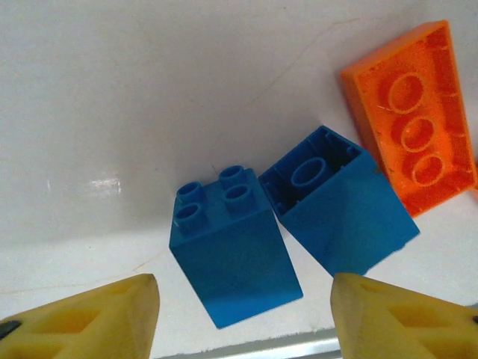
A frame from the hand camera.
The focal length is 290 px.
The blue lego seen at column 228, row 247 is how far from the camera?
Around 87 mm
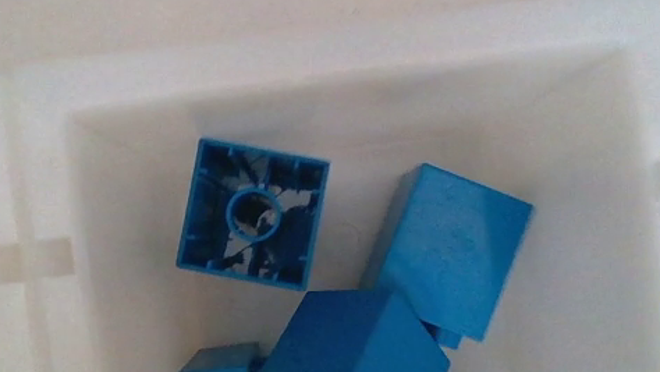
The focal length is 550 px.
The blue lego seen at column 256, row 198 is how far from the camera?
Around 134 mm
